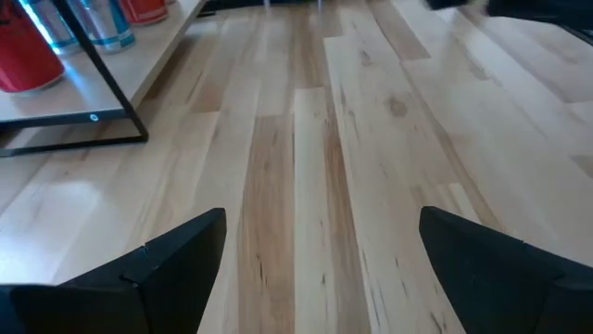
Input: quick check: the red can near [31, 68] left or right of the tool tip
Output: left
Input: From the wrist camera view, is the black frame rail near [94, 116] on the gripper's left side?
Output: yep
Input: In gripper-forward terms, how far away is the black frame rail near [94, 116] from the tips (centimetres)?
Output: roughly 19.7 cm
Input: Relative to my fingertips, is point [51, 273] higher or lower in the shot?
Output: lower
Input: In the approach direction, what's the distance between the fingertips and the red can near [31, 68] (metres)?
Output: roughly 0.238 m
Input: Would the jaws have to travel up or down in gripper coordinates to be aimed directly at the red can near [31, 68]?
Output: up
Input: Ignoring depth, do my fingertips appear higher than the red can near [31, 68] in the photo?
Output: nope
